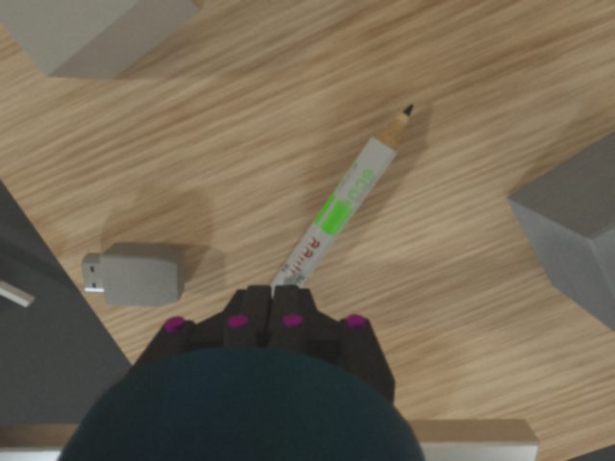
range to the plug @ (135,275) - 12.2cm
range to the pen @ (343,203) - 11.9cm
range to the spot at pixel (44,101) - 11.5cm
